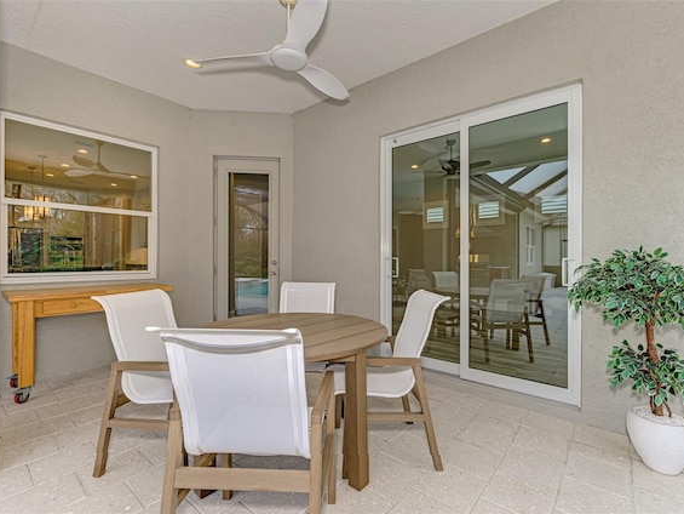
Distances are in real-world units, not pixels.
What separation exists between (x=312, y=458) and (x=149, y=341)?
4.42ft

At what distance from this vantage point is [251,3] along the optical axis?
2.57 meters

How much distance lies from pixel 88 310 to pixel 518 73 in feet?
13.6

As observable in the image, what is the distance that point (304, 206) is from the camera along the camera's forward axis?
4468 millimetres

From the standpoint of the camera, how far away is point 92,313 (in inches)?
147

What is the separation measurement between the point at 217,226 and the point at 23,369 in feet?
7.69

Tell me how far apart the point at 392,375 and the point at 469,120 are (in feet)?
7.43

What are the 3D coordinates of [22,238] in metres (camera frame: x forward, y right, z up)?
(3.32, -2.93, 0.17)

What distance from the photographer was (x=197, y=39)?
119 inches

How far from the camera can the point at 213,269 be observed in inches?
180

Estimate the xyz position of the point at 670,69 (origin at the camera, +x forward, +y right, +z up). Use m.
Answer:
(2.06, 2.00, 1.14)

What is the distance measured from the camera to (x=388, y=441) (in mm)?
2210

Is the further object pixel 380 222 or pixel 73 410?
pixel 380 222

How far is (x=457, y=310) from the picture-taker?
3188mm

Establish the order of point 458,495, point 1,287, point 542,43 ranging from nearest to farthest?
point 458,495 → point 542,43 → point 1,287

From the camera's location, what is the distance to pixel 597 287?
1909 mm

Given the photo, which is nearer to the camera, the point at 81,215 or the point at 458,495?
the point at 458,495

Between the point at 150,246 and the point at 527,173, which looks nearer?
the point at 527,173

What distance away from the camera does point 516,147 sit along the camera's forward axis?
2.78 metres

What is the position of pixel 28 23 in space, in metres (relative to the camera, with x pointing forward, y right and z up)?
(2.90, -2.51, 1.87)

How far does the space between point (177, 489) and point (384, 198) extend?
9.83ft

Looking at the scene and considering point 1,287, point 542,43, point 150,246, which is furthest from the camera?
point 150,246

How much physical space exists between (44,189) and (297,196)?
8.29 ft
